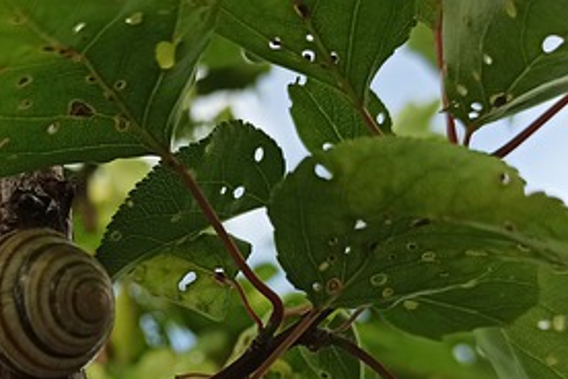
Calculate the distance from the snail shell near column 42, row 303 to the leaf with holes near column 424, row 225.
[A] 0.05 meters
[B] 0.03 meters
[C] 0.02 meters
A
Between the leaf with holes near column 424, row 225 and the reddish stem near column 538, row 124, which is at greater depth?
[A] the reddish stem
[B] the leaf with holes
A
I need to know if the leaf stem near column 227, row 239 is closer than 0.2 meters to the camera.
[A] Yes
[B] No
B
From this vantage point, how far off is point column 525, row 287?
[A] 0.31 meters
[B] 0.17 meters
A
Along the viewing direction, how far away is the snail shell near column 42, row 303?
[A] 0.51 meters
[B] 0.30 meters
B
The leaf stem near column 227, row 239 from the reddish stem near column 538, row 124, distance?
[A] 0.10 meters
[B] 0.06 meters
B
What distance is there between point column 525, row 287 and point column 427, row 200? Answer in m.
0.04 meters
